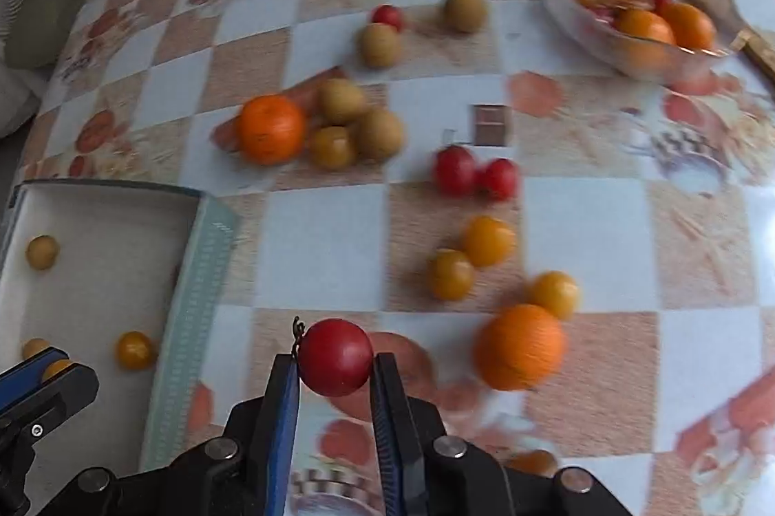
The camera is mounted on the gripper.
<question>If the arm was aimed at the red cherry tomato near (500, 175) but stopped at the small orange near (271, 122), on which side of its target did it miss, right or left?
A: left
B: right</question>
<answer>A</answer>
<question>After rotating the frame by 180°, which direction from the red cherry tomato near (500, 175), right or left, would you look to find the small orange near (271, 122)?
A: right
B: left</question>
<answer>A</answer>
